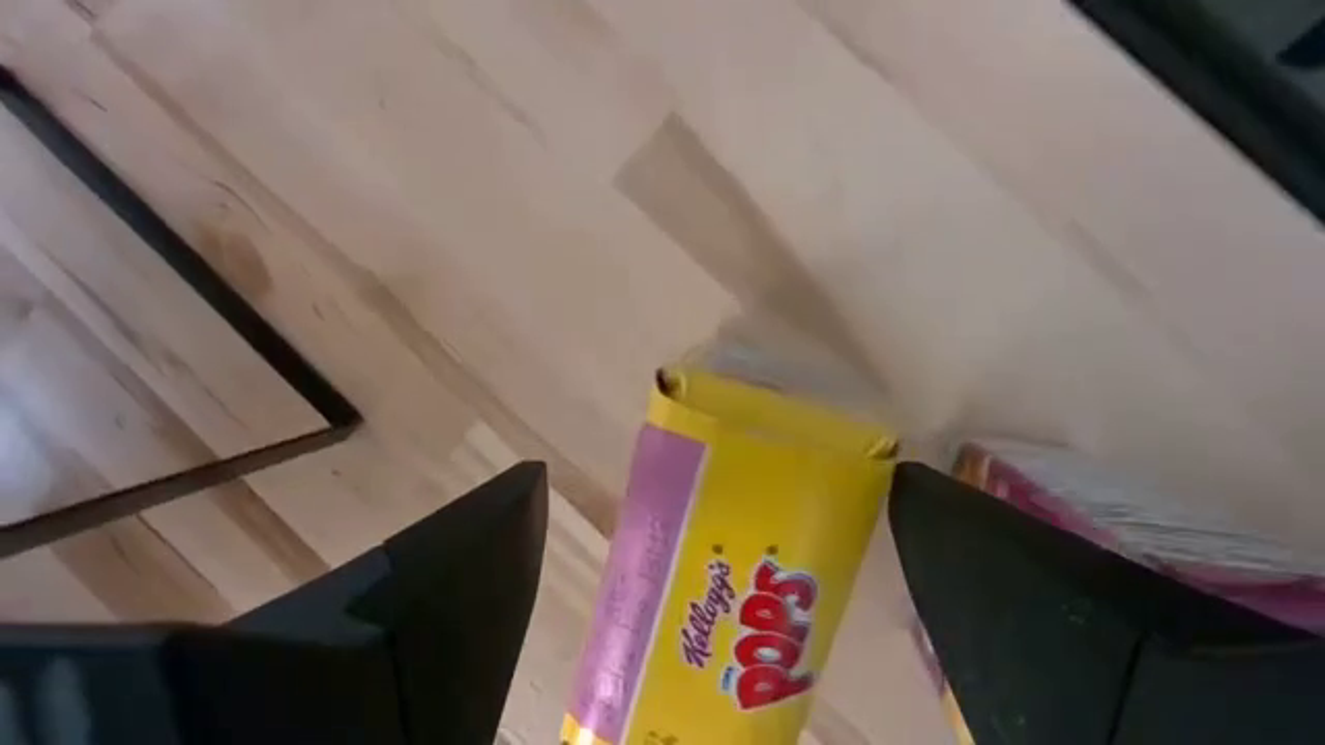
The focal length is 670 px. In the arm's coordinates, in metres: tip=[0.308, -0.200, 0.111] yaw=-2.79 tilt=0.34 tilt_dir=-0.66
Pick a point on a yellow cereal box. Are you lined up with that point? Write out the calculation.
Yellow cereal box: at (750, 570)
Spot straight below the gripper: (729, 492)
Error right in the picture ≈ 0.004 m
Error up in the picture ≈ -0.013 m
Picture right, in the arm's axes = (cos(yaw), sin(yaw)) = (cos(-2.79), sin(-2.79)) = (-0.939, -0.344)
Picture up, in the arm's axes = (-sin(yaw), cos(yaw)) = (0.344, -0.939)
Move = error right * picture right + error up * picture up = 0.004 * (-0.939, -0.344) + (-0.013) * (0.344, -0.939) = (-0.008, 0.011) m
Goal = tip + move = (0.308, -0.200) + (-0.008, 0.011) = (0.300, -0.189) m
Length of the move = sqrt((-0.008)^2 + 0.011^2) = 0.014 m
Lined up (within 0.02 m)? 0.014 < 0.02, so yes
